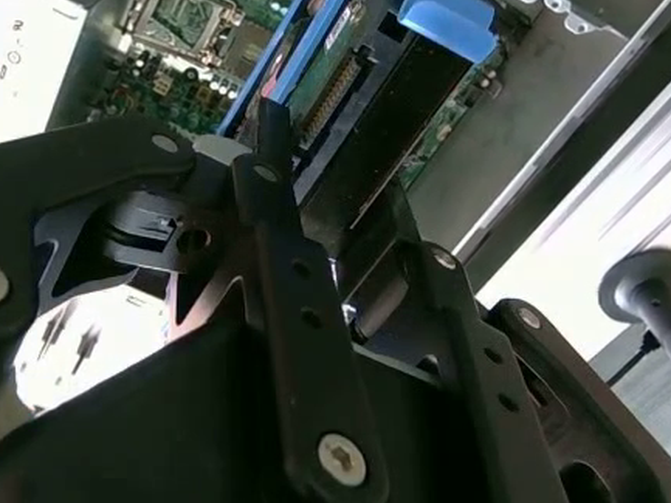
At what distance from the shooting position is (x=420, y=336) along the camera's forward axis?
10.8 centimetres

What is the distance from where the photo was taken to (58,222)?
84mm

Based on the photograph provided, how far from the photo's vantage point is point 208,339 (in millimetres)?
80

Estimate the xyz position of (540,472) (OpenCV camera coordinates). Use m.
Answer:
(0.025, 0.027, 0.080)

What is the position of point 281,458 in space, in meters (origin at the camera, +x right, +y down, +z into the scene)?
(-0.006, 0.021, 0.064)

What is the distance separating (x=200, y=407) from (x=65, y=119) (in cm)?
33.8

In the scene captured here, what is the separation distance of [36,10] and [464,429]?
0.287 metres

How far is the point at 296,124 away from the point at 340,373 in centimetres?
7.9

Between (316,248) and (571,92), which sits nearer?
(316,248)

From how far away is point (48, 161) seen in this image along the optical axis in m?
0.086

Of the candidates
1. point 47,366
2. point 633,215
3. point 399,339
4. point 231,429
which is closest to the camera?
point 231,429

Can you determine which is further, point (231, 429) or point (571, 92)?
point (571, 92)

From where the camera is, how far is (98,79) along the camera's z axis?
16.46 inches

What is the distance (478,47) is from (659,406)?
2440 millimetres

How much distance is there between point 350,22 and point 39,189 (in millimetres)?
80

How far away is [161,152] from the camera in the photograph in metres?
0.103

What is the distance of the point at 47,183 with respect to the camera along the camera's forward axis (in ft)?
0.271

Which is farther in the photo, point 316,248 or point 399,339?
point 399,339

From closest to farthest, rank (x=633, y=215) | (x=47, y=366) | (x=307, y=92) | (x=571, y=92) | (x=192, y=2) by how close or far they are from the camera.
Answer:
1. (x=307, y=92)
2. (x=571, y=92)
3. (x=192, y=2)
4. (x=633, y=215)
5. (x=47, y=366)

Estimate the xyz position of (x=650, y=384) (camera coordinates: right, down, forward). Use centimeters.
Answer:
(103.8, 43.7, 217.4)

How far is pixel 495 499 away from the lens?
74mm

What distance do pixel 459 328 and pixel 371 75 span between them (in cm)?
5.7

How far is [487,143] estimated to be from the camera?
1.394 ft
